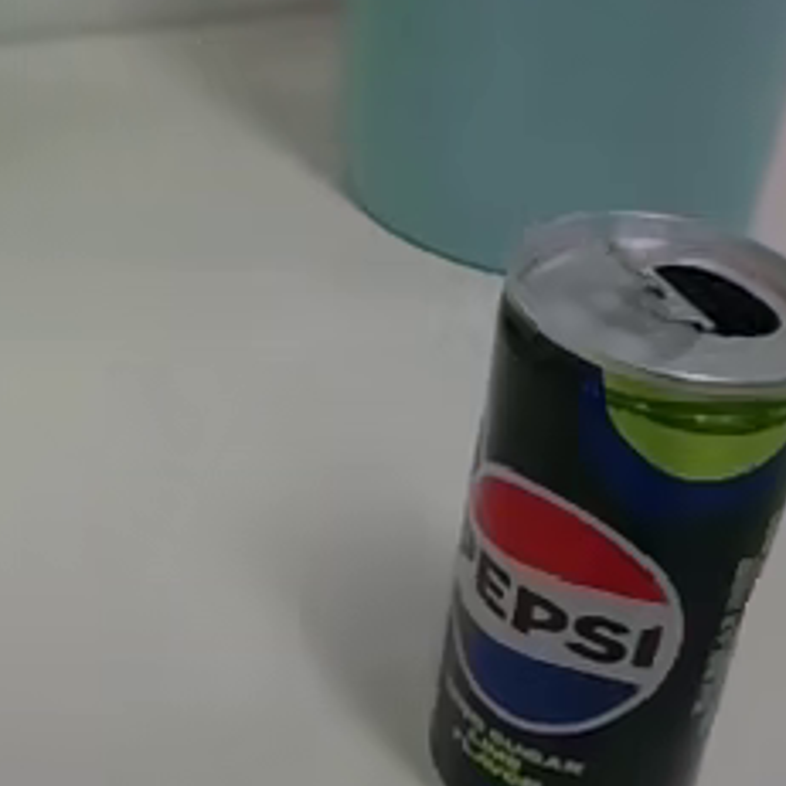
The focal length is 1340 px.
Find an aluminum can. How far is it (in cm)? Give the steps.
Location: (637, 549)
Endpoints: (467, 500), (760, 573)
Span in the image = √((760 − 467)² + (573 − 500)²) = 302 px
Real span ≈ 4.8 cm
Depth = focal length × real span ÷ span in the image = 1340 × 4.8 ÷ 302 = 21.3 cm
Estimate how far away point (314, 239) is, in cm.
43.0
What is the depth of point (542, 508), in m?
0.201
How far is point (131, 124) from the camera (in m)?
0.484
